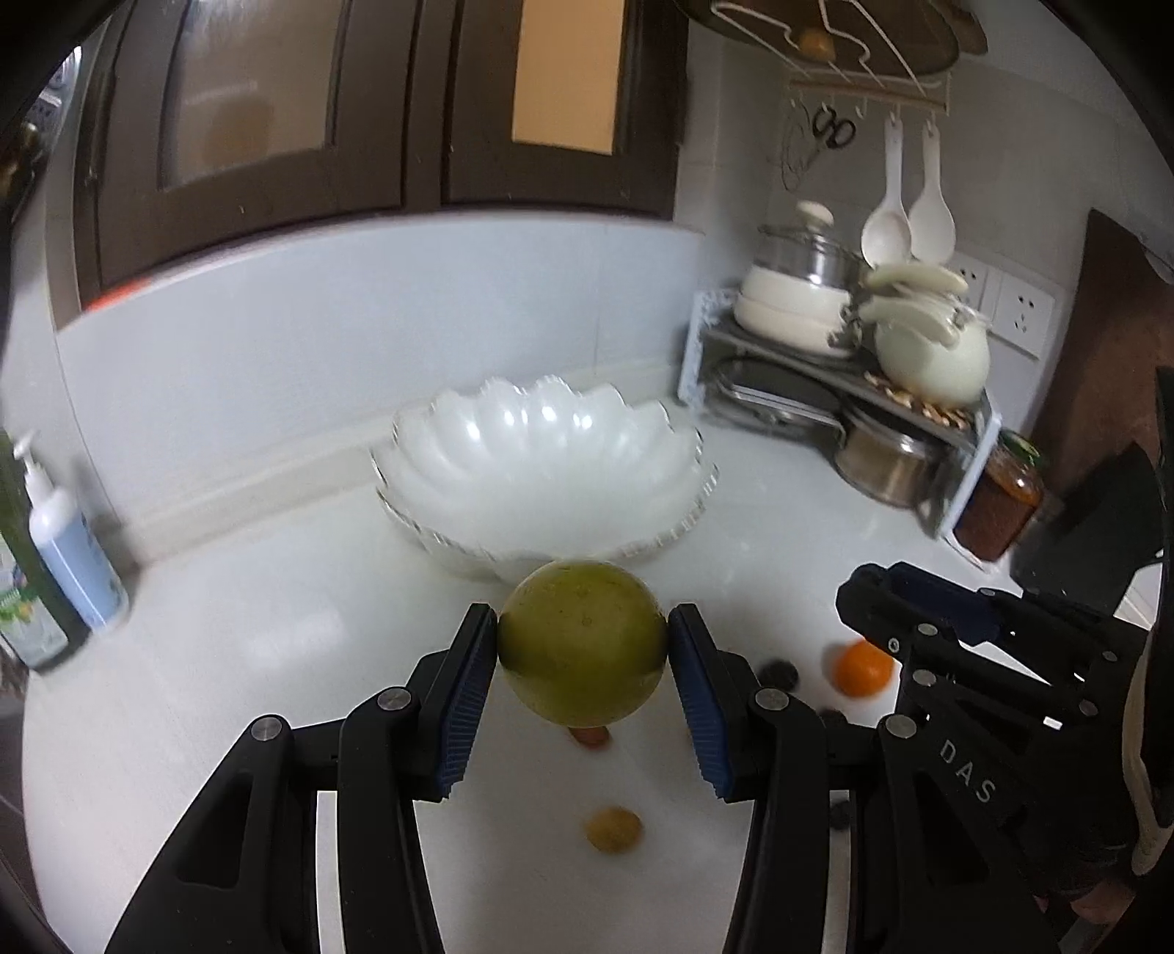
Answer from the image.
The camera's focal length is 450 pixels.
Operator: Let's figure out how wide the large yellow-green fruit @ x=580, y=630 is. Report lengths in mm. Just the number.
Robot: 42
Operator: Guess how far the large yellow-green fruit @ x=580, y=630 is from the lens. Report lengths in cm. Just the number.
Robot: 10.1
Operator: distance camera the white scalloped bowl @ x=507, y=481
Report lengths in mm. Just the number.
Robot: 428
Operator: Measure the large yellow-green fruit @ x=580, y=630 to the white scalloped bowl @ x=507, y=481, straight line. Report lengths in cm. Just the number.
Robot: 33.7
